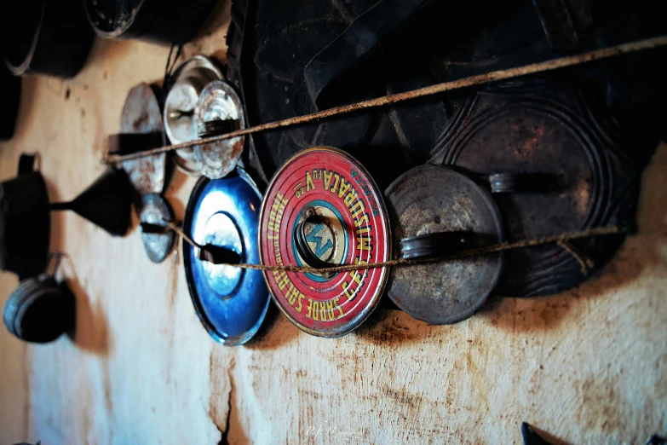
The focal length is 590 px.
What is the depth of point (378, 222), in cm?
63.1
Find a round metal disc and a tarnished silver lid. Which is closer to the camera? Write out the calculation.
Round metal disc: pixel (325, 240), depth ~ 68.6 cm
Tarnished silver lid: pixel (186, 106), depth ~ 90.2 cm
Comparison: 68.6 < 90.2
Answer: round metal disc
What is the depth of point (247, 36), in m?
0.786
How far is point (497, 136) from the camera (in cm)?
56.1
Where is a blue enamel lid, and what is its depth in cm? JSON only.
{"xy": [236, 233], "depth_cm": 81.5}
